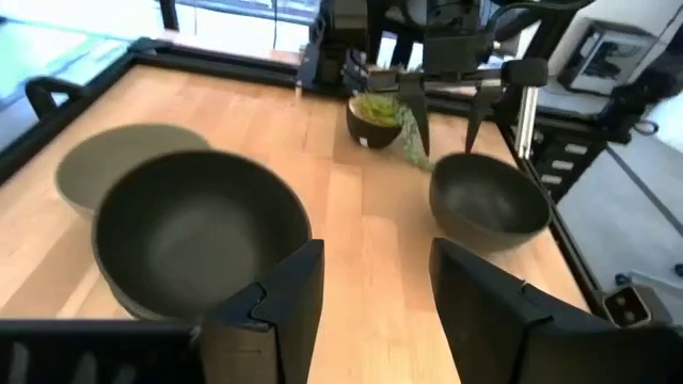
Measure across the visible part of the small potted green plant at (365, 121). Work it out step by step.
Real size ≈ 8.3 cm
Opposite edges: (347, 121), (399, 121)
Size in the image = 399 - 347 = 52 px
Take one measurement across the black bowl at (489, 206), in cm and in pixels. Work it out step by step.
Real size ≈ 14.3 cm
Opposite edges: (431, 178), (538, 231)
Size in the image = √((538 - 431)² + (231 - 178)²) = 119 px
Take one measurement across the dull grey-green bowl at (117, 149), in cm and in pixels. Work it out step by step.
Real size ≈ 13.9 cm
Opposite edges: (61, 193), (176, 127)
Size in the image = √((176 - 61)² + (193 - 127)²) = 133 px
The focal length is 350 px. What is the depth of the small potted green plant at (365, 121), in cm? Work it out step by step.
Distance = focal length · real size / size in the image = 350 · 8.3 / 52 = 55.9 cm
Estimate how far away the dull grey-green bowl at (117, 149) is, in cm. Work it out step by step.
Distance = focal length · real size / size in the image = 350 · 13.9 / 133 = 36.6 cm
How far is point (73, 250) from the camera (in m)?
0.359
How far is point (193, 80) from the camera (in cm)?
64.3
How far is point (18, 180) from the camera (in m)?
0.410
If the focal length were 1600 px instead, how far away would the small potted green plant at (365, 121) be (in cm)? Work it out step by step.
Distance = focal length · real size / size in the image = 1600 · 8.3 / 52 = 255.4 cm
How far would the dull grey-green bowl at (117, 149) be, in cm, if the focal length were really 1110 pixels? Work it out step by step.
Distance = focal length · real size / size in the image = 1110 · 13.9 / 133 = 116.0 cm
